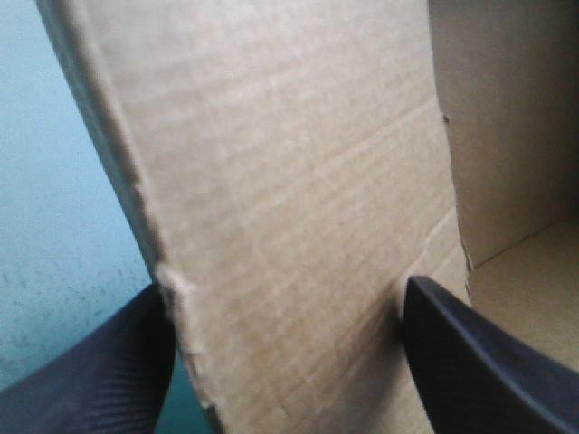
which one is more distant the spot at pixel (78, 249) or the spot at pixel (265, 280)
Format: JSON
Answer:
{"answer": "spot at pixel (78, 249)"}
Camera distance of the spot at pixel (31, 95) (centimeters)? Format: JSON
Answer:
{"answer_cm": 40.1}
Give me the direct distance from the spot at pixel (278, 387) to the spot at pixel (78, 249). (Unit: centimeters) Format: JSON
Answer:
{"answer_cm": 30.3}
